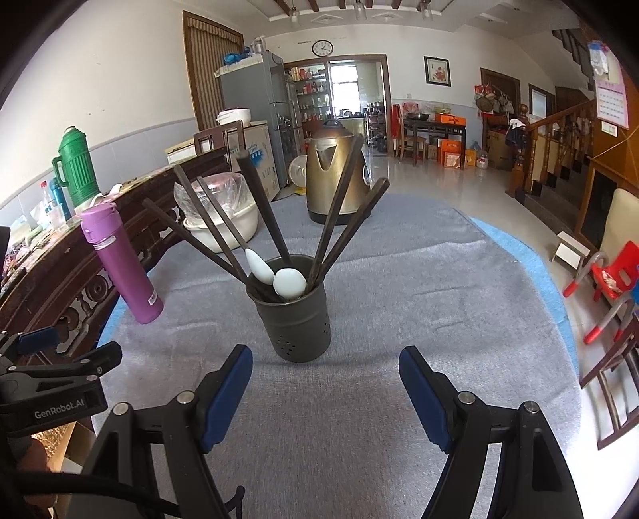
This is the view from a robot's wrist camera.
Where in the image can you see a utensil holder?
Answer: [294, 315]
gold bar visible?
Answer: No
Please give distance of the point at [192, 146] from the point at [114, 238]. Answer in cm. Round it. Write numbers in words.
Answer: One hundred forty-six centimetres
